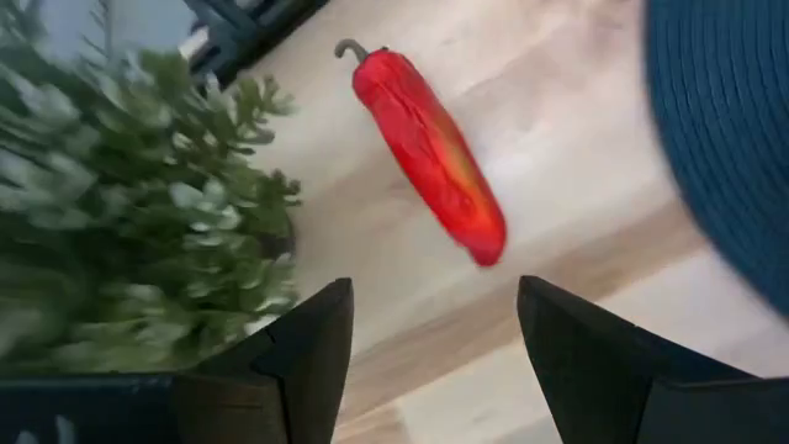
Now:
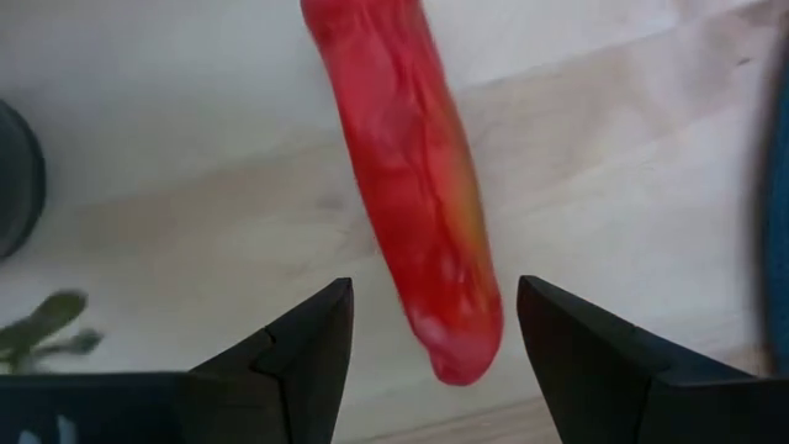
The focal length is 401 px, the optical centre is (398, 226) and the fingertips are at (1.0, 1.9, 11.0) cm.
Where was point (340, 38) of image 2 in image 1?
[375, 102]
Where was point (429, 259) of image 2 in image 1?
[449, 200]
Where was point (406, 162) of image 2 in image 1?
[421, 153]
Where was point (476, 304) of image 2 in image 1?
[483, 218]
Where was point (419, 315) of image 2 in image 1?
[454, 231]
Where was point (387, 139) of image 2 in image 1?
[410, 145]
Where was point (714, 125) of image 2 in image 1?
[611, 71]
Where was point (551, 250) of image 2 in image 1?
[528, 176]
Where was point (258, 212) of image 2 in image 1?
[357, 202]
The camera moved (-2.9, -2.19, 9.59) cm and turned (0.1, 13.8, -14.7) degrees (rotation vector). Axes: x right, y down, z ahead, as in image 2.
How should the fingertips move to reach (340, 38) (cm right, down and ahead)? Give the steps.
Same point in image 1: (375, 102)
Lens distortion: small
Without the rotation = (375, 102) rotated by (-0.1, -13.8, 14.7) degrees = (310, 84)
Shift in y = 84 - 38 = 46 px
Pixels from centre = 84 - 226 = -142 px
Depth = (focal length * move down - pixels from centre * move ahead) / shift = (401 * (-2.19) - (-142) * 9.59) / 46 = (-878.19 - (-1361.78)) / 46 = 483.59 / 46 = 10.5 cm
Right of the camera = (x - centre x) * depth / focal length = (340 - 398) * 10.5 / 401 = -1.5 cm
Down from the camera = (y - centre y) * depth / focal length = (38 - 226) * 10.5 / 401 = -4.9 cm
Offset = (right, down, depth) - fingertips = (-1.5, -4.9, 10.5) - (1.0, 1.9, 11.0) = (-2.5, -6.8, -0.5) cm
Is that point where the fingertips would close? no
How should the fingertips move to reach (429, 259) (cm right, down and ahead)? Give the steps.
Same point in image 1: (449, 200)
Lens distortion: small
Without the rotation = (449, 200) rotated by (-0.1, -13.8, 14.7) degrees = (358, 202)
Shift in x = 358 - 429 = -71 px
Pixels from centre = 358 - 398 = -40 px
Depth = (focal length * move right - pixels from centre * move ahead) / shift = (401 * (-2.9) - (-40) * 9.59) / (-71) = (-1162.9 - (-383.6)) / (-71) = -779.3 / (-71) = 11.0 cm
Right of the camera = (x - centre x) * depth / focal length = (429 - 398) * 11.0 / 401 = 0.9 cm
Down from the camera = (y - centre y) * depth / focal length = (259 - 226) * 11.0 / 401 = 0.9 cm
Offset = (right, down, depth) - fingertips = (0.9, 0.9, 11.0) - (1.0, 1.9, 11.0) = (-0.1, -1.0, 0.0) cm
Is that point where the fingertips would close? yes
